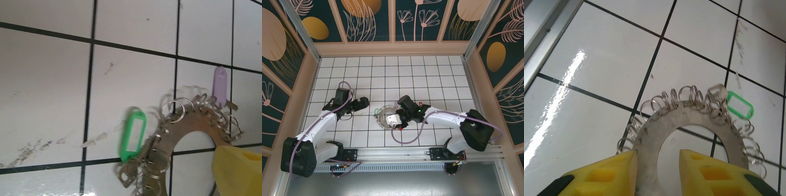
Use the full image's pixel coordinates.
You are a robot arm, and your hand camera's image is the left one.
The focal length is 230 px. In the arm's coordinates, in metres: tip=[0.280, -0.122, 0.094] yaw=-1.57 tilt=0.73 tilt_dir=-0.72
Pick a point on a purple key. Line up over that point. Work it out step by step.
Purple key: pixel (220, 85)
Where the gripper would land: (42, 126)
Error right in the picture ≈ 0.212 m
Error up in the picture ≈ 0.032 m
Picture right, in the arm's axes = (cos(yaw), sin(yaw)) = (cos(-1.57), sin(-1.57)) = (0.001, -1.000)
Picture up, in the arm's axes = (-sin(yaw), cos(yaw)) = (1.000, 0.001)
Move = error right * picture right + error up * picture up = 0.212 * (0.001, -1.000) + 0.032 * (1.000, 0.001) = (0.032, -0.212) m
Goal = tip + move = (0.280, -0.122) + (0.032, -0.212) = (0.312, -0.334) m
Distance to move = sqrt(0.032^2 + (-0.212)^2) = 0.214 m
Lined up before moving (within 0.02 m)? 0.214 >= 0.02, so no
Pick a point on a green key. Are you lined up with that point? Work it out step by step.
Green key: pixel (133, 133)
Where the gripper would land: (42, 126)
Error right in the picture ≈ 0.082 m
Error up in the picture ≈ -0.013 m
Picture right, in the arm's axes = (cos(yaw), sin(yaw)) = (cos(-1.57), sin(-1.57)) = (0.001, -1.000)
Picture up, in the arm's axes = (-sin(yaw), cos(yaw)) = (1.000, 0.001)
Move = error right * picture right + error up * picture up = 0.082 * (0.001, -1.000) + (-0.013) * (1.000, 0.001) = (-0.013, -0.082) m
Goal = tip + move = (0.280, -0.122) + (-0.013, -0.082) = (0.267, -0.204) m
Distance to move = sqrt((-0.013)^2 + (-0.082)^2) = 0.083 m
Lined up (within 0.02 m)? 0.083 >= 0.02, so no
